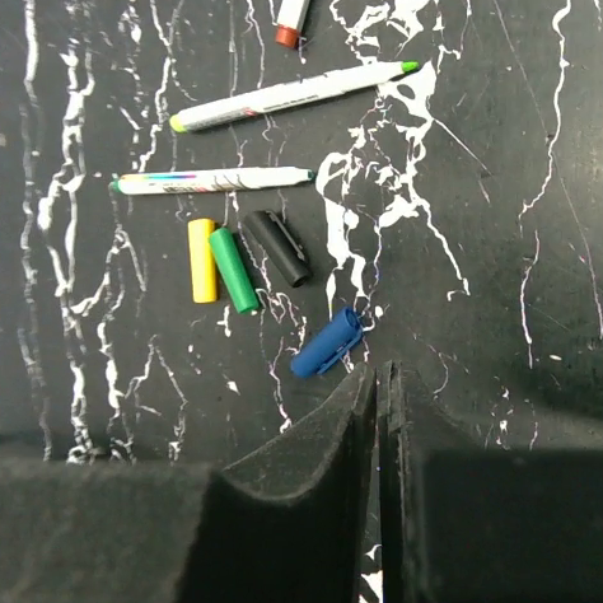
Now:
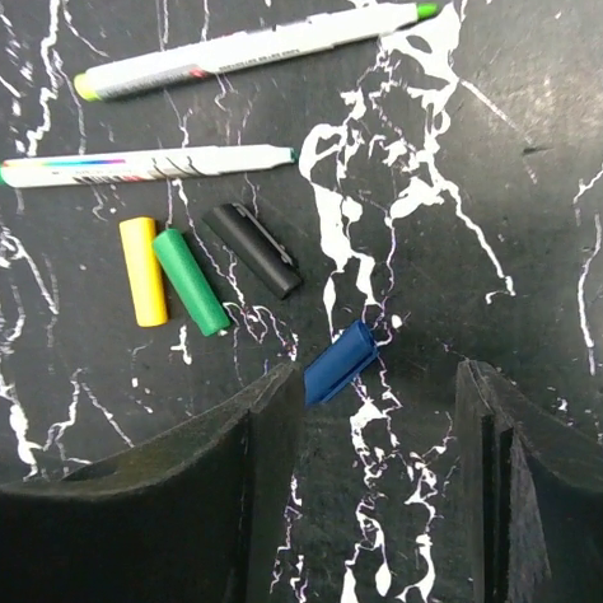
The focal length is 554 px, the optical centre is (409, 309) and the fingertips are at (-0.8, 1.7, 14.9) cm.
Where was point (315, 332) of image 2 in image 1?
[319, 316]
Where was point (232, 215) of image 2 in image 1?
[263, 219]
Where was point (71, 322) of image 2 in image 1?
[153, 298]
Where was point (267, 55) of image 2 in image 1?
[296, 99]
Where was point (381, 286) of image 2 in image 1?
[368, 282]
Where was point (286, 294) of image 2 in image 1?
[297, 283]
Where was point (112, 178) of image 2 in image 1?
[187, 189]
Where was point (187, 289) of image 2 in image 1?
[230, 275]
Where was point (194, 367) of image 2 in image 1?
[231, 339]
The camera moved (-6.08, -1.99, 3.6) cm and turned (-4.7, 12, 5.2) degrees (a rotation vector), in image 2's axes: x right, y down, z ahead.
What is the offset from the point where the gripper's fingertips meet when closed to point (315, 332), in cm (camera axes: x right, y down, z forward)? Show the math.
Same point in image 1: (319, 316)
Lens distortion: small
Without the rotation = (319, 316) rotated by (4.7, -12, -5.2) degrees = (193, 284)
Parallax in x = 193 − 315 = -122 px
Pixels from centre = 193 − 409 = -216 px
Depth = (focal length × move right − pixels from centre × move ahead) ÷ parallax = (554 × (-6.08) − (-216) × 3.6) ÷ (-122) = (-3368.32 − (-777.6)) ÷ (-122) = -2590.72 ÷ (-122) = 21.2 cm
Right of the camera = (x − centre x) × depth ÷ focal length = (315 − 409) × 21.2 ÷ 554 = -3.6 cm
Down from the camera = (y − centre y) × depth ÷ focal length = (332 − 309) × 21.2 ÷ 554 = 0.9 cm
Offset = (right, down, depth) − fingertips = (-3.6, 0.9, 21.2) − (-0.8, 1.7, 14.9) = (-2.8, -0.8, 6.3) cm
Between the fingers? no
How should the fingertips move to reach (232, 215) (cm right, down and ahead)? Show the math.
Same point in image 1: (263, 219)
Lens distortion: small
Without the rotation = (263, 219) rotated by (4.7, -12, -5.2) degrees = (115, 182)
Parallax in x = 115 − 232 = -117 px
Pixels from centre = 115 − 409 = -294 px
Depth = (focal length × move right − pixels from centre × move ahead) ÷ parallax = (554 × (-6.08) − (-294) × 3.6) ÷ (-117) = (-3368.32 − (-1058.4)) ÷ (-117) = -2309.92 ÷ (-117) = 19.7 cm
Right of the camera = (x − centre x) × depth ÷ focal length = (232 − 409) × 19.7 ÷ 554 = -6.3 cm
Down from the camera = (y − centre y) × depth ÷ focal length = (215 − 309) × 19.7 ÷ 554 = -3.3 cm
Offset = (right, down, depth) − fingertips = (-6.3, -3.3, 19.7) − (-0.8, 1.7, 14.9) = (-5.5, -5.0, 4.8) cm
Between the fingers? no
